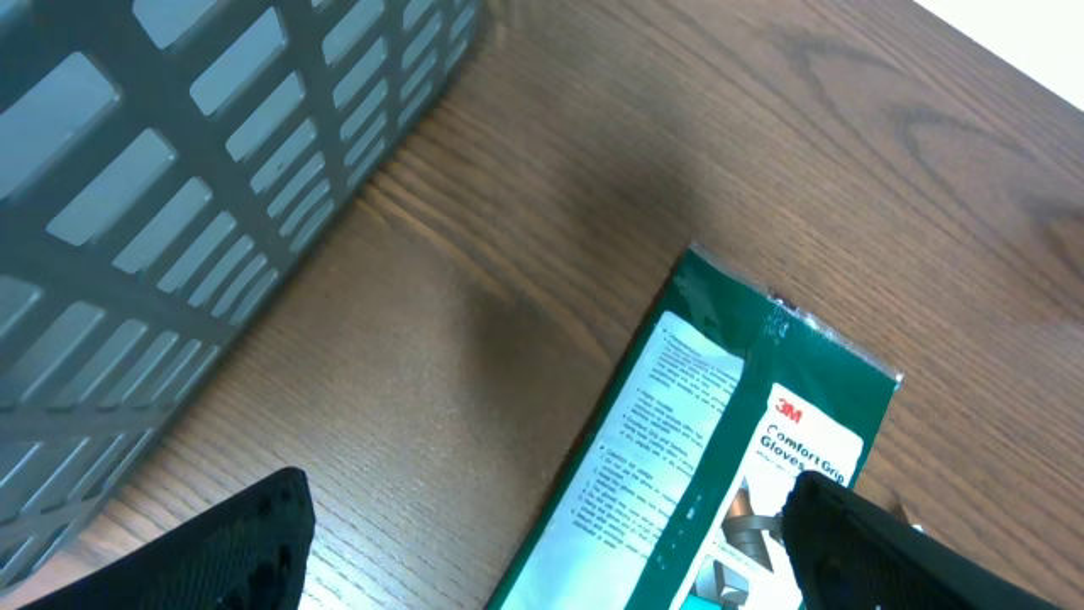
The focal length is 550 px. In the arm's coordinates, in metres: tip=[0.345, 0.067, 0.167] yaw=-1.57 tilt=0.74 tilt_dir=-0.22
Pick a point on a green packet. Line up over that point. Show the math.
Green packet: pixel (742, 404)
Spot straight below the gripper: (468, 470)
Error right in the picture ~ 0.137 m
Error up in the picture ~ 0.033 m
Picture right, in the arm's axes = (cos(yaw), sin(yaw)) = (cos(-1.57), sin(-1.57)) = (0.001, -1.000)
Picture up, in the arm's axes = (-sin(yaw), cos(yaw)) = (1.000, 0.001)
Move = error right * picture right + error up * picture up = 0.137 * (0.001, -1.000) + 0.033 * (1.000, 0.001) = (0.033, -0.137) m
Target = tip + move = (0.345, 0.067) + (0.033, -0.137) = (0.378, -0.070) m
Distance to move = sqrt(0.033**2 + (-0.137)**2) = 0.141 m
Lined up to begin with (within 0.02 m)? 0.141 >= 0.02, so no
